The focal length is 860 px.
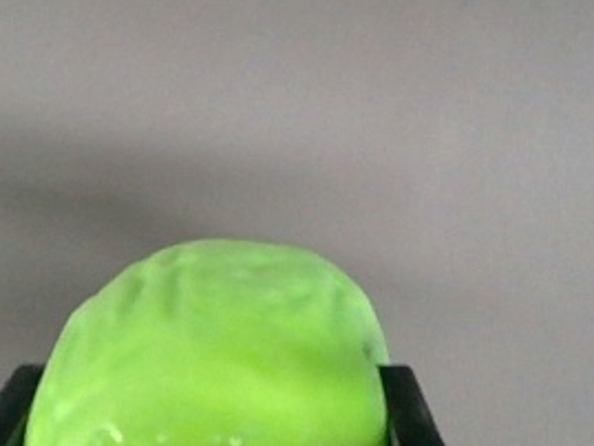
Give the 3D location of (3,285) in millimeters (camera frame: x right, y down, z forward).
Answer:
(-143, 30, 415)

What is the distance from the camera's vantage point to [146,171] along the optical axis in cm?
40.3

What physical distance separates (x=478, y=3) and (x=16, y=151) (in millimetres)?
227

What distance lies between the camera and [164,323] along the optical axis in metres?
0.138

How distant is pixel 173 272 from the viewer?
151 millimetres

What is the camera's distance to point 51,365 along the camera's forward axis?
0.141 meters

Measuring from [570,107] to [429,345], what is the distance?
13.3 cm

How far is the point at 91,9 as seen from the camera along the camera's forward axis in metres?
0.383

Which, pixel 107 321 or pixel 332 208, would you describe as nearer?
pixel 107 321

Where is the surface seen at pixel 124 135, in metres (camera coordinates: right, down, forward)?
(-0.081, -0.041, 0.398)

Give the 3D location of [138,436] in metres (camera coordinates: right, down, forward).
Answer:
(-0.022, 0.029, 0.123)

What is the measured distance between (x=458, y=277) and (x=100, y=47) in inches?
7.96

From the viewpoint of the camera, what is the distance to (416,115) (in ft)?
1.316

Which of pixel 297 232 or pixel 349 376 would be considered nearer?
pixel 349 376

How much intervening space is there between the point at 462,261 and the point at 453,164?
48mm

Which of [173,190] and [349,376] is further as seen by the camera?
[173,190]

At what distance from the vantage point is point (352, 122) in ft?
1.315

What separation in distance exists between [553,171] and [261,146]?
0.454 feet

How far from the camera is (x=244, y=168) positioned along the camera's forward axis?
15.91 inches

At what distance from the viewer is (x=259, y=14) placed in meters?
0.387

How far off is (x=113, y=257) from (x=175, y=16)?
0.391ft
